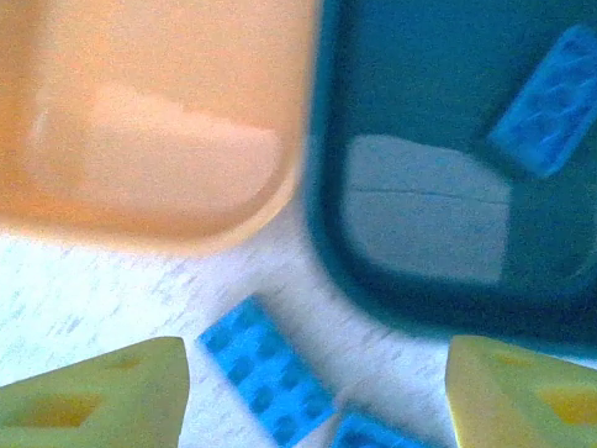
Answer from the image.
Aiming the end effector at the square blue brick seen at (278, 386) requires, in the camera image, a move down.
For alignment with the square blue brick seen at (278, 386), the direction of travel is left.
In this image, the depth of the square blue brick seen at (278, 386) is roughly 21 cm.
